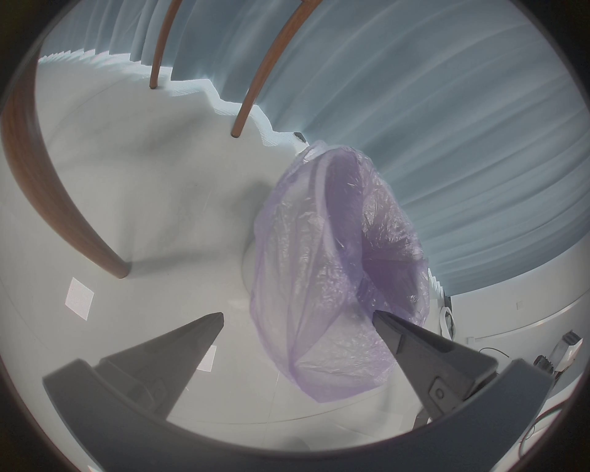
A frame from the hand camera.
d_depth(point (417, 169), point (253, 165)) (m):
0.135
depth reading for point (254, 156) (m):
0.430
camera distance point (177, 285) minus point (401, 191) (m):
-0.407
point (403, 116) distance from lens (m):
0.405
